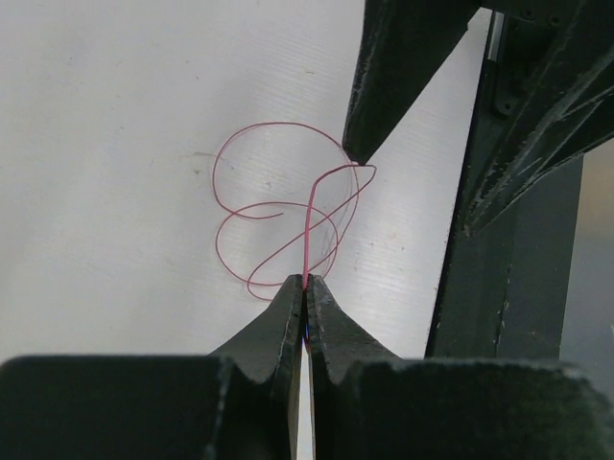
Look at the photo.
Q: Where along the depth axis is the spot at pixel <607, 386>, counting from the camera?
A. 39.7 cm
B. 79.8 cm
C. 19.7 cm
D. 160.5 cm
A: A.
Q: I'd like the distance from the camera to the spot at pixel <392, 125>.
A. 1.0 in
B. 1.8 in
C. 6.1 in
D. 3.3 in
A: C.
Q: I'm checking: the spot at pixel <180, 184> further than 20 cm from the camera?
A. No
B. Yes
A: B.
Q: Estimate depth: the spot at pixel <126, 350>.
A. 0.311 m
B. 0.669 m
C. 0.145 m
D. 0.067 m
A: A.
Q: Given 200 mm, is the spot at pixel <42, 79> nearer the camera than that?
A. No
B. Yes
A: A.
